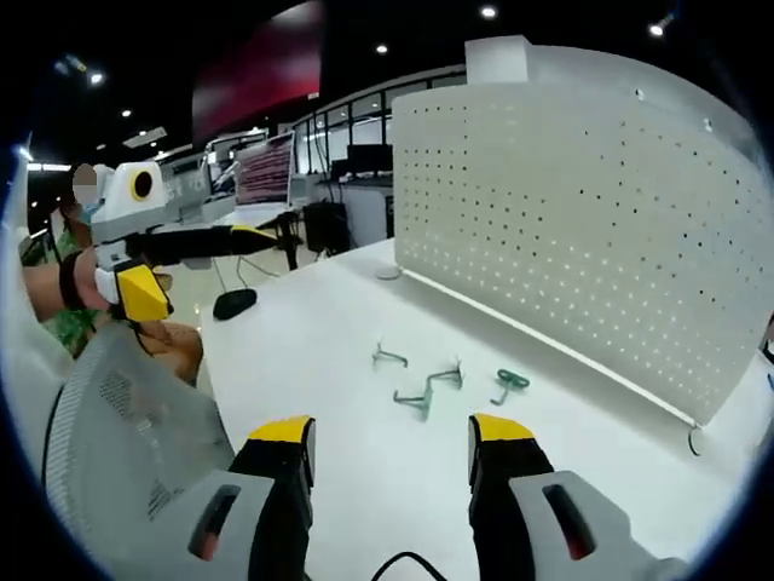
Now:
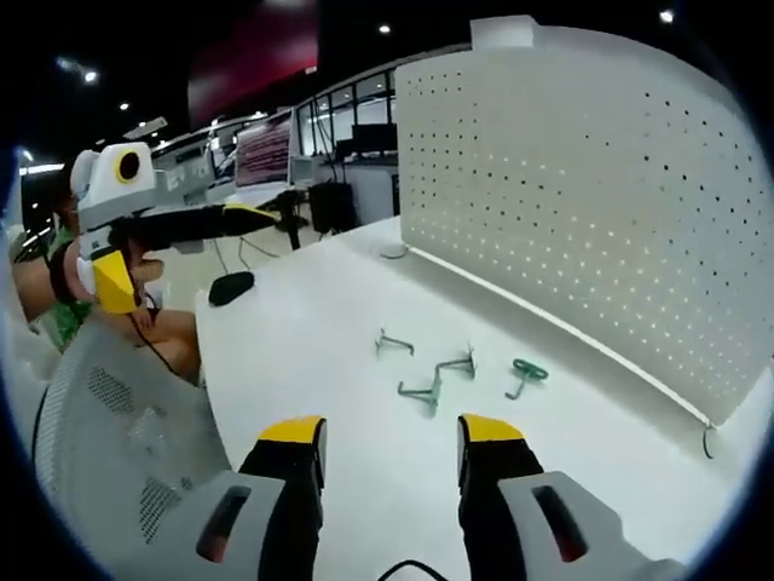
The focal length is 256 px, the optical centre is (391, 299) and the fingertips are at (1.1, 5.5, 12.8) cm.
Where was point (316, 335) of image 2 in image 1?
[317, 350]
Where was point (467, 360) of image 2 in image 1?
[455, 371]
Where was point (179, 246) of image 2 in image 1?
[188, 262]
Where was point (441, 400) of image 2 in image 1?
[432, 407]
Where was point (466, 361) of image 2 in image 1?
[454, 372]
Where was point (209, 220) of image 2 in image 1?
[217, 240]
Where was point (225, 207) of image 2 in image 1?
[232, 228]
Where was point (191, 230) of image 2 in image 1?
[200, 248]
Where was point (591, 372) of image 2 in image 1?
[569, 379]
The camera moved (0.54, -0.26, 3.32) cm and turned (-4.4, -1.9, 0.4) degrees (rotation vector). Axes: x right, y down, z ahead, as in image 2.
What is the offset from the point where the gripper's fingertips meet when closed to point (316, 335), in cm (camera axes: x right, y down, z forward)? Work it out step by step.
Match in image 1: (317, 350)
Lens distortion: small
Corrected for the turn = (317, 350) rotated by (4.4, 1.9, -0.4) degrees = (327, 330)
Shift in x = 327 - 316 = 11 px
Pixels from centre = 327 - 391 = -64 px
Depth = (focal length × move right - pixels from centre × move ahead) / shift = (256 × 0.54 - (-64) × 3.32) / 11 = (138.24 - (-212.48)) / 11 = 350.72 / 11 = 31.9 cm
Right of the camera ≈ -9.7 cm
Down from the camera ≈ 4.6 cm
Offset = (right, down, depth) - fingertips = (-9.7, 4.6, 31.9) - (1.1, 5.5, 12.8) = (-10.8, -0.9, 19.1) cm
Would closing now pinch that exact spot? no
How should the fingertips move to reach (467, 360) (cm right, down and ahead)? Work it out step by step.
Match in image 1: (455, 371)
Lens distortion: too large to triangulate
Depth by eye ≈ 27.0 cm
Right of the camera ≈ 8.4 cm
Down from the camera ≈ 6.7 cm
Offset = (right, down, depth) - fingertips = (8.4, 6.7, 27.0) - (1.1, 5.5, 12.8) = (7.3, 1.2, 14.2) cm
Would closing now pinch that exact spot? no
